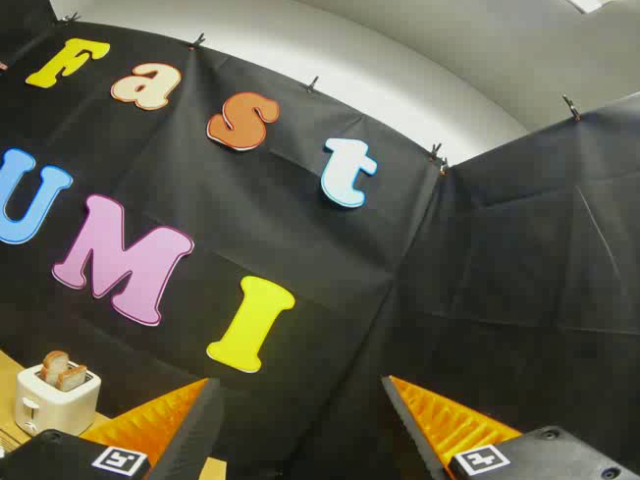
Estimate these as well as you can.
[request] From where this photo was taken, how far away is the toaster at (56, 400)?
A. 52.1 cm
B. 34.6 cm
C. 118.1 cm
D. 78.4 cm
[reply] B. 34.6 cm
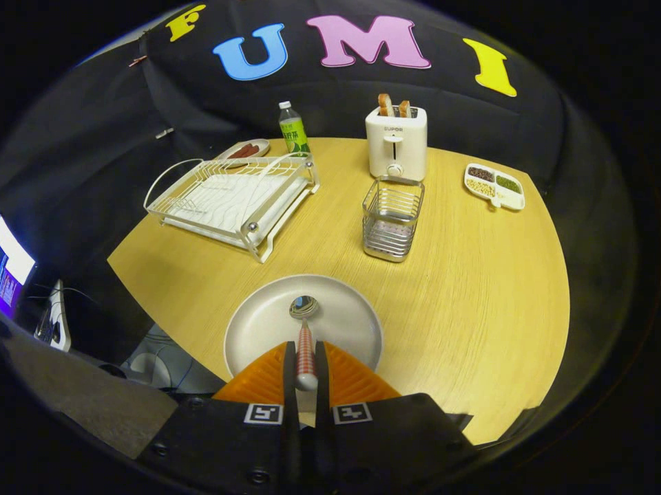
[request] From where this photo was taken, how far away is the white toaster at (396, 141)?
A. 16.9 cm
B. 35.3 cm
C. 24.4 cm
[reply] B. 35.3 cm
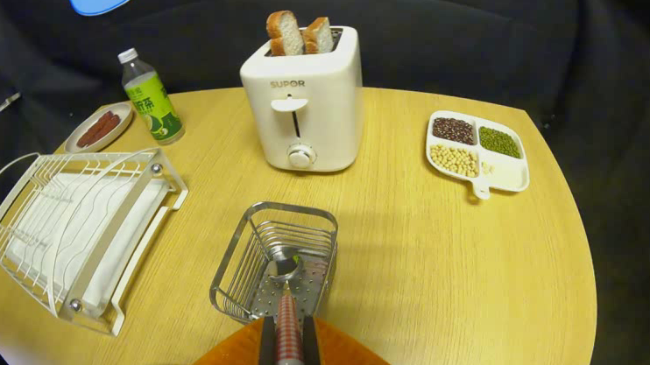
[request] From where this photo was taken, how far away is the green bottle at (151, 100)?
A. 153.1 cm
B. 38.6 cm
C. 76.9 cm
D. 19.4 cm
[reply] B. 38.6 cm
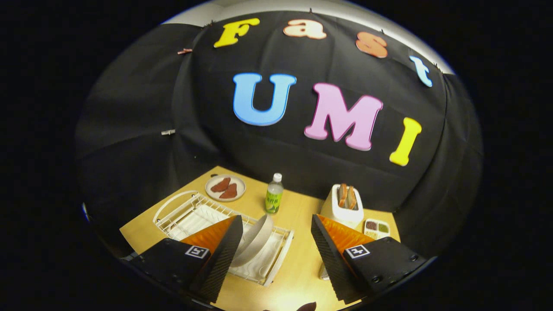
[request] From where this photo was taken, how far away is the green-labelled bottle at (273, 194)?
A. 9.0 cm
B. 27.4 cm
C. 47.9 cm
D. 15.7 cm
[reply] C. 47.9 cm
